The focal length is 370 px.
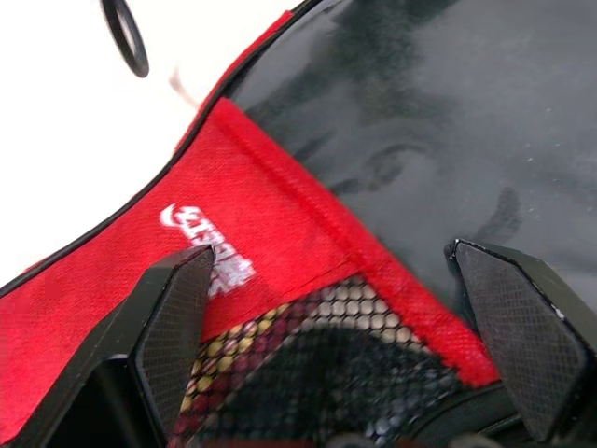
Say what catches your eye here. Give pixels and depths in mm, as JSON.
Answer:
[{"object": "table tennis paddle", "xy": [279, 365], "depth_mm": 98}]

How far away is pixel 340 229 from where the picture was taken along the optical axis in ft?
0.342

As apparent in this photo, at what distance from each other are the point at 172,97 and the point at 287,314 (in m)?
0.101

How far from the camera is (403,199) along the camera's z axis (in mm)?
109

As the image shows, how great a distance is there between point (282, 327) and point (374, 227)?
3.9 centimetres

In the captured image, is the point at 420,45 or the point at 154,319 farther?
the point at 420,45

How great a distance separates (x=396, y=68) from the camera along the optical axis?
0.402ft

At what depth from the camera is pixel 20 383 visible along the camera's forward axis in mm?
108

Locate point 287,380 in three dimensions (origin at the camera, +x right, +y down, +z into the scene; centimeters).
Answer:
(-0.2, 4.1, 9.7)

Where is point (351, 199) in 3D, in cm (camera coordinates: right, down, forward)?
(1.7, -0.8, 11.1)

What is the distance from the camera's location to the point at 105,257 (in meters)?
0.117

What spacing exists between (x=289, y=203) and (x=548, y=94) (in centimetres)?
8.5

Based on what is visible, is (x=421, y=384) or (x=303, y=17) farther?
(x=303, y=17)

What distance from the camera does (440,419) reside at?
8.4 centimetres

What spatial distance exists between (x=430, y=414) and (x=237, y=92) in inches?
4.56

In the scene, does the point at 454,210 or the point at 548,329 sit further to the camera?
the point at 454,210

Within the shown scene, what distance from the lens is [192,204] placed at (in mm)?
118

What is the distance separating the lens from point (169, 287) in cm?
7.3
